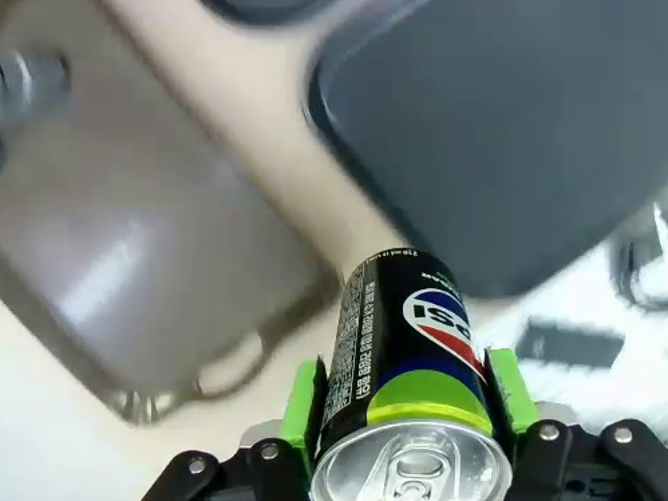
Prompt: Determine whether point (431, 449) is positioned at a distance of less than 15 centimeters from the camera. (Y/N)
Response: Y

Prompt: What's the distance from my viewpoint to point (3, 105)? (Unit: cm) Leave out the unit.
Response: 25.4

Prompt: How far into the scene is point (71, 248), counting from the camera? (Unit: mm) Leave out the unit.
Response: 391

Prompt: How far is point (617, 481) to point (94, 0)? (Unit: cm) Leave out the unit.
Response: 40.7

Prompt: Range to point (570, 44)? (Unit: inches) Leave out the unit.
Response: 11.7

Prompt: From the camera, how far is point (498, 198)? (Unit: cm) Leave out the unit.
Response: 35.0

